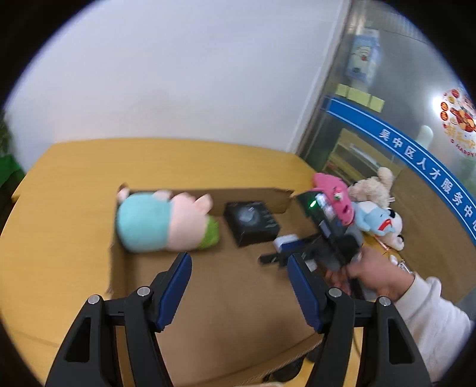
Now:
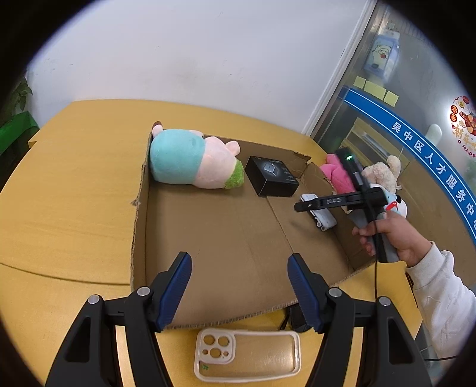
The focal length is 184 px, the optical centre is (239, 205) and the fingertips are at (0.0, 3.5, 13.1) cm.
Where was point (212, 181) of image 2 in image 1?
[184, 245]
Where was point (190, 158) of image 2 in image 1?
[157, 228]
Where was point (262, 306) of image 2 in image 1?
[244, 363]
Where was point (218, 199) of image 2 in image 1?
[195, 260]
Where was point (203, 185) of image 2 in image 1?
[177, 249]
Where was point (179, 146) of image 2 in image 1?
[144, 217]
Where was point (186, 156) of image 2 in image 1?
[153, 226]
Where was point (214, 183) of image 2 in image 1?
[188, 246]
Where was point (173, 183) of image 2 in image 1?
[146, 252]
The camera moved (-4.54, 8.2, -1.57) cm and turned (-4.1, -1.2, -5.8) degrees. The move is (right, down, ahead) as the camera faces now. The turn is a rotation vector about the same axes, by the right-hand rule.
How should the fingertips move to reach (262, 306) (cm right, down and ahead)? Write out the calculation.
Match in image 1: (244, 363)
Lens distortion: too large to triangulate
Estimated depth ≈ 23.6 cm
Right of the camera ≈ 3.5 cm
Down from the camera ≈ 14.6 cm
From the fingertips = (right, down, depth) − fingertips = (3.5, 14.6, 23.6) − (0.0, 3.5, 13.1) = (3.5, 11.1, 10.5) cm
Between the fingers? no
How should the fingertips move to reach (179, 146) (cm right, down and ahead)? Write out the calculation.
Match in image 1: (144, 217)
Lens distortion: too large to triangulate
Estimated depth ≈ 27.6 cm
Right of the camera ≈ -9.6 cm
Down from the camera ≈ -9.6 cm
From the fingertips = (right, down, depth) − fingertips = (-9.6, -9.6, 27.6) − (0.0, 3.5, 13.1) = (-9.6, -13.1, 14.5) cm
Between the fingers? no
